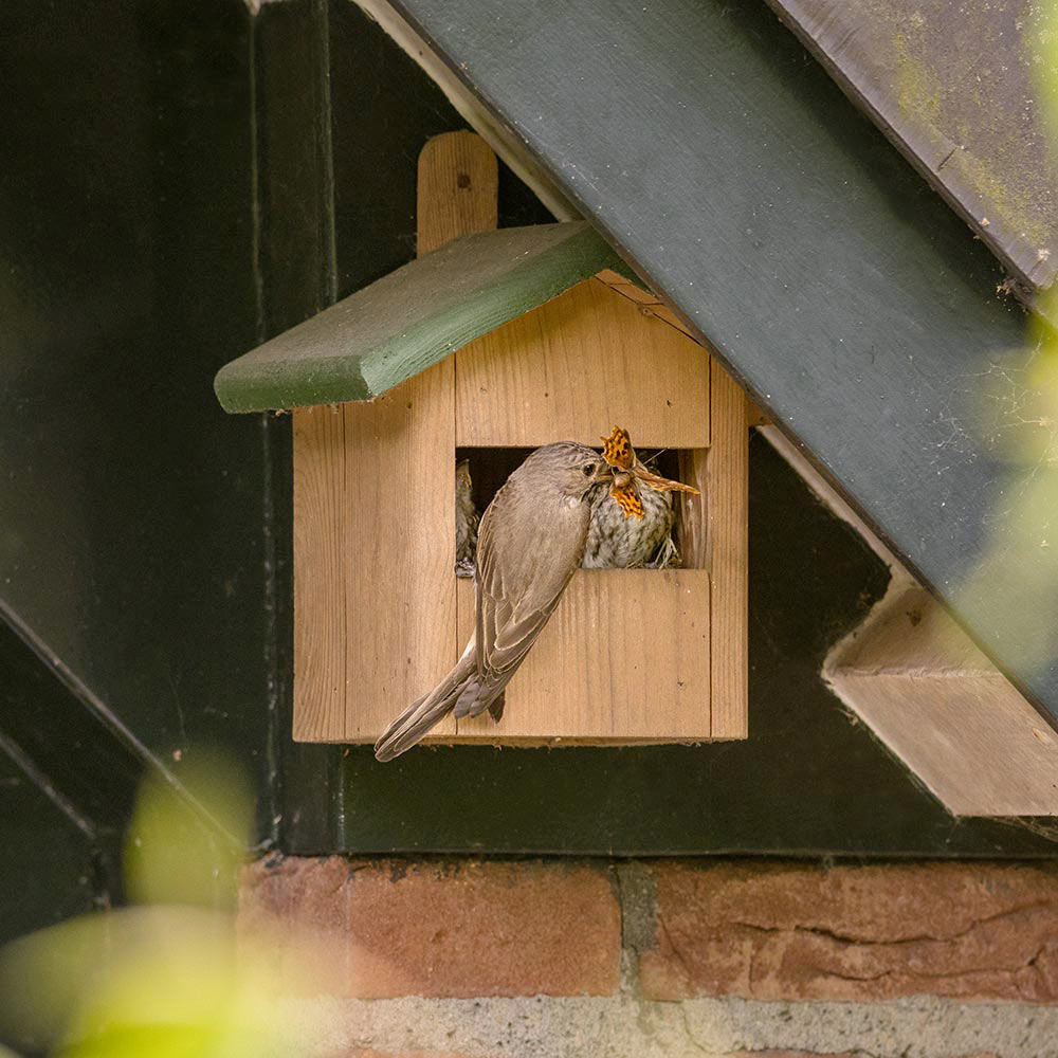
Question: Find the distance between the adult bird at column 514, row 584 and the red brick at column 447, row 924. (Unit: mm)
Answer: 197 millimetres

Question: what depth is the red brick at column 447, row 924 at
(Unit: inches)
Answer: 45.9 inches

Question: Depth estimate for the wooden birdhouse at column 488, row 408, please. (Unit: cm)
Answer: 107.3 centimetres

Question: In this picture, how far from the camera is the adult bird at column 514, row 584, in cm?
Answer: 104.3 centimetres

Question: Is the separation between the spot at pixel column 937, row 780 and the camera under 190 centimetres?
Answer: yes

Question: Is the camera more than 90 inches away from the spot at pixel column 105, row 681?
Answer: no

